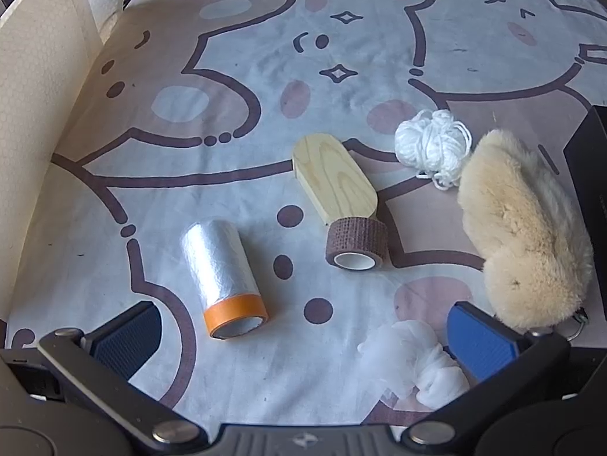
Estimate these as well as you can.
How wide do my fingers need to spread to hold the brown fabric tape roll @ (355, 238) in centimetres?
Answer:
4.2
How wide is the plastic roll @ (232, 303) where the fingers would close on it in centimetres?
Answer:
4.0
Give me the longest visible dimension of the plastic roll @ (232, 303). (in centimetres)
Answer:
8.6
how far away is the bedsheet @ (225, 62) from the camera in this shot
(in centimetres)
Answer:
44.9
